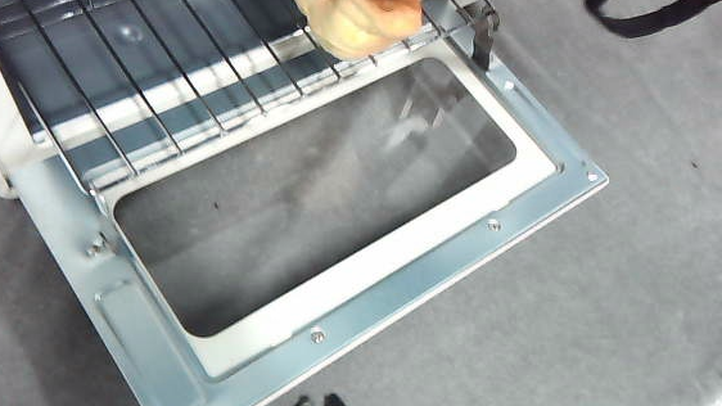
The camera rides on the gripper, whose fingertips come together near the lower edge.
What's the vertical misalignment between the gripper heading and the bread at <350, 9>, seen in the wrist cam? Answer in cm.
up 9.2

What's the camera depth reading for the bread at <350, 9>? Answer in cm. Digits only.
28.7

how far left or right do the fingers have to go to be in line with the bread at <350, 9>
Answer in cm.
right 1.4

